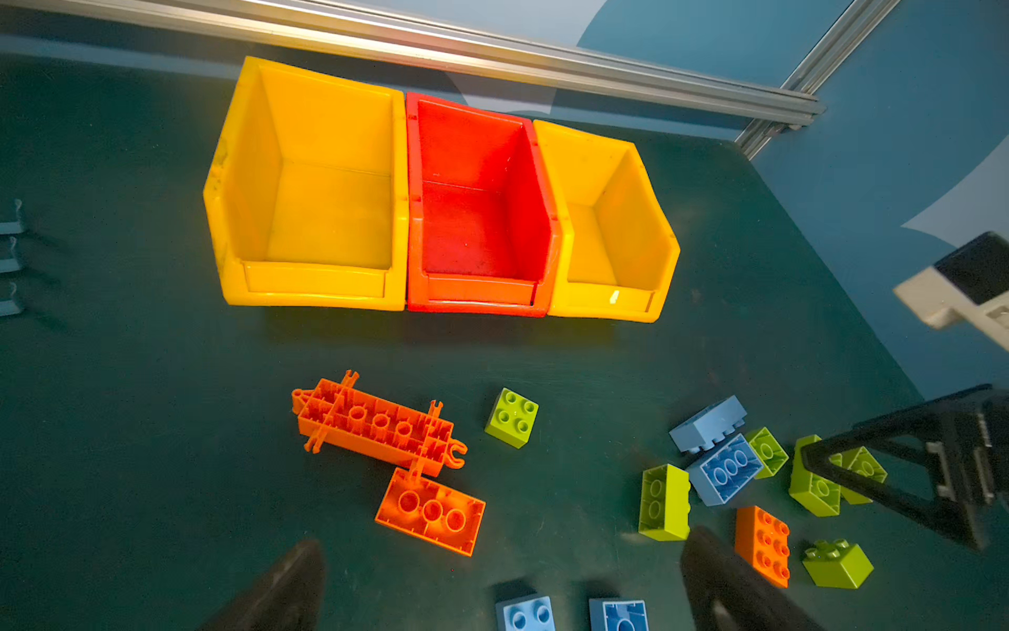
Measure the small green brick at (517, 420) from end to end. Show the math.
Actual span ≈ 3.2 cm
Opposite edges: (494, 409), (532, 428)
Apparent span = √((532 − 494)² + (428 − 409)²) = 42 px
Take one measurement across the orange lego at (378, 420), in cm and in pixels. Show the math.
Actual span ≈ 10.2 cm
Opposite edges: (292, 404), (451, 435)
Apparent span = √((451 − 292)² + (435 − 404)²) = 162 px
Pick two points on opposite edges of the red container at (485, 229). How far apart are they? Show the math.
Actual span ≈ 11.8 cm
Opposite edges: (410, 205), (553, 204)
Apparent span = √((553 − 410)² + (205 − 204)²) = 143 px
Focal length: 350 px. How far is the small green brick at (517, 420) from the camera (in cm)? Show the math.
Distance = focal length × actual span ÷ apparent span = 350 × 3.2 ÷ 42 = 26.7 cm
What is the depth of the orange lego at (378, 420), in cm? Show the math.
Distance = focal length × actual span ÷ apparent span = 350 × 10.2 ÷ 162 = 22.0 cm
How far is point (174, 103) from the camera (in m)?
0.33
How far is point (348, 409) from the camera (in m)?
0.23
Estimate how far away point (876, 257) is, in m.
0.50
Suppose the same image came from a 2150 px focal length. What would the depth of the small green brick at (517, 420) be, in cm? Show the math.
Distance = focal length × actual span ÷ apparent span = 2150 × 3.2 ÷ 42 = 163.8 cm
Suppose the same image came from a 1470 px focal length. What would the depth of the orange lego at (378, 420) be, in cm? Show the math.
Distance = focal length × actual span ÷ apparent span = 1470 × 10.2 ÷ 162 = 92.6 cm
